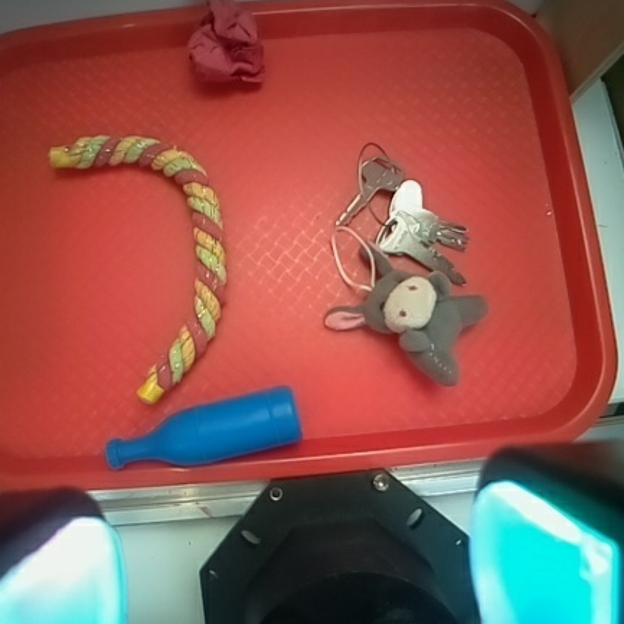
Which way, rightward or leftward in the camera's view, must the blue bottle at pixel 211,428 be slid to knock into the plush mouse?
Rightward.
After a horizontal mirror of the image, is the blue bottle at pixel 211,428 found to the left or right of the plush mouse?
Right.
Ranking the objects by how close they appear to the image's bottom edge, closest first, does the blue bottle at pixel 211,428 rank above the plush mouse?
Yes.
